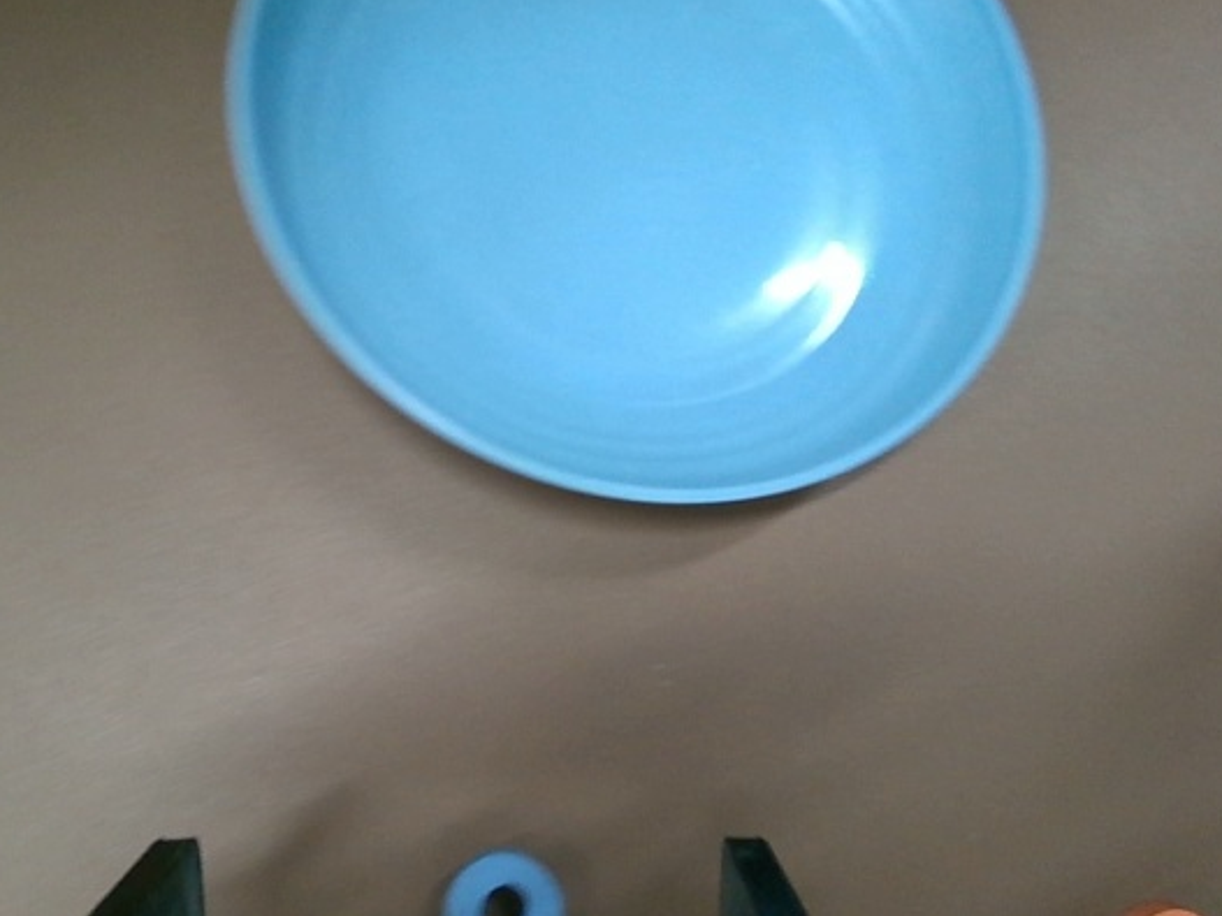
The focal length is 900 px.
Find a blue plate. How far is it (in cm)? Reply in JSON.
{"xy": [641, 212], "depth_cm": 23.6}
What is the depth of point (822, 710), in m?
0.221
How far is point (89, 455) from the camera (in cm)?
21.1
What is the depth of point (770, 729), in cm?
21.8
